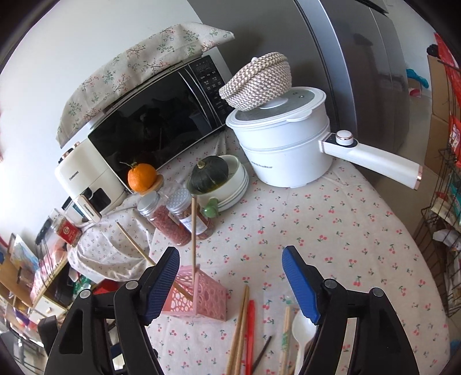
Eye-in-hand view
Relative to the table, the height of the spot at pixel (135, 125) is 0.28 meters.
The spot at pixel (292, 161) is 0.08 meters above the table.
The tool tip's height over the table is 0.18 meters.
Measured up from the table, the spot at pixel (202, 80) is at 0.29 meters.
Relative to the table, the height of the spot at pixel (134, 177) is 0.18 meters.
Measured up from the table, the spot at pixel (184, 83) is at 0.31 meters.
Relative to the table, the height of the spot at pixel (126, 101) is 0.36 meters.
